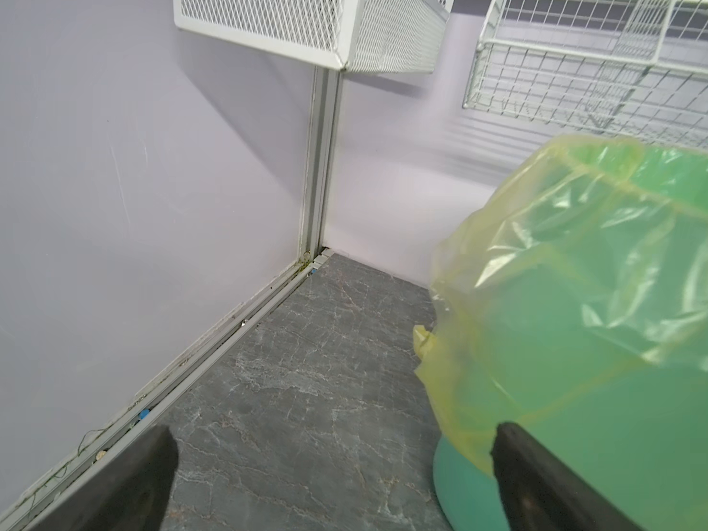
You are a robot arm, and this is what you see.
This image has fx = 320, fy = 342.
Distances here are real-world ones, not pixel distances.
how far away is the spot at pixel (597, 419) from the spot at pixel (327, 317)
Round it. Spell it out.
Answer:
thirty-four centimetres
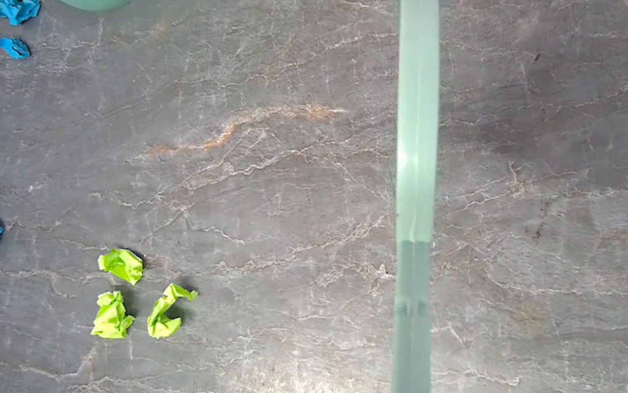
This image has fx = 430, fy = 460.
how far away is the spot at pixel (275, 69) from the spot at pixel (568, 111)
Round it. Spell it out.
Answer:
twenty-two centimetres
